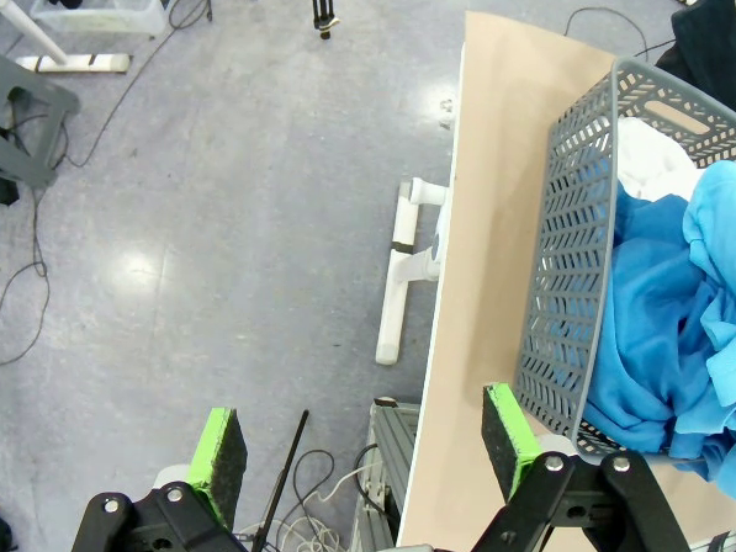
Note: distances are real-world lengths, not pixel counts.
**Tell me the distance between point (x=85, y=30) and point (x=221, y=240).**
96 cm

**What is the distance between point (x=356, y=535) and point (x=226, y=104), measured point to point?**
133 cm

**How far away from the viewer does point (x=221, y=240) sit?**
123 cm

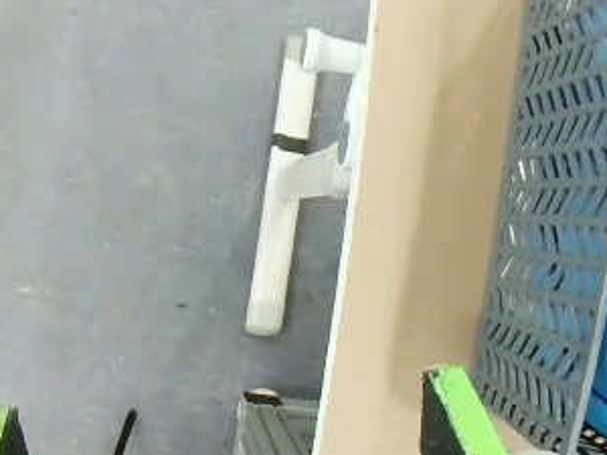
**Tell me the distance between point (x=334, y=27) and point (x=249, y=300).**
51 cm

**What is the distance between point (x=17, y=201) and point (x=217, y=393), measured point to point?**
48 cm

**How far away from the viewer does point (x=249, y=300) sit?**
126 cm

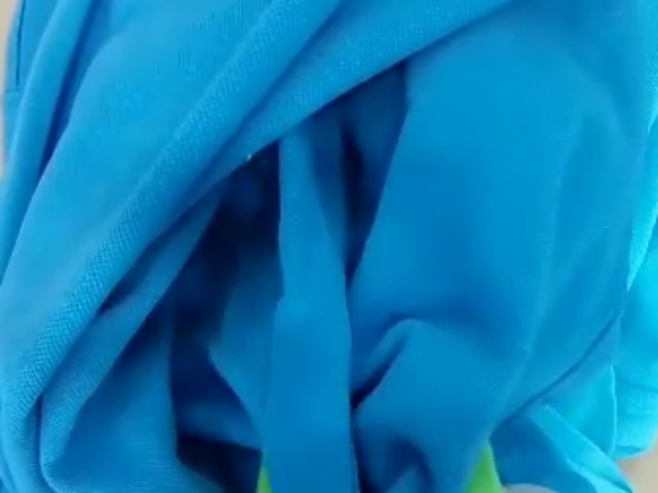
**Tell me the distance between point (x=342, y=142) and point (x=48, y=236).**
6 cm

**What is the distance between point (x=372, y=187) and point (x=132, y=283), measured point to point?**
5 cm

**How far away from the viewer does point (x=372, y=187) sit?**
14 cm

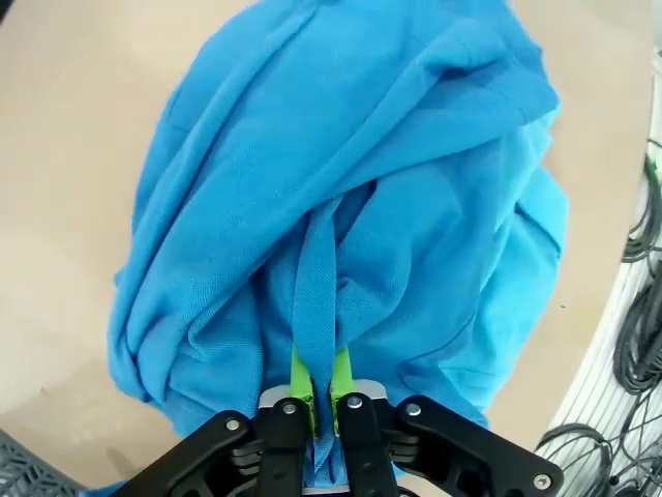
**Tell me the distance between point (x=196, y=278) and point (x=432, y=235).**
10 cm

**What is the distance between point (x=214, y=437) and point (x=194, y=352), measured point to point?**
7 cm

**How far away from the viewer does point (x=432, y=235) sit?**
16 cm

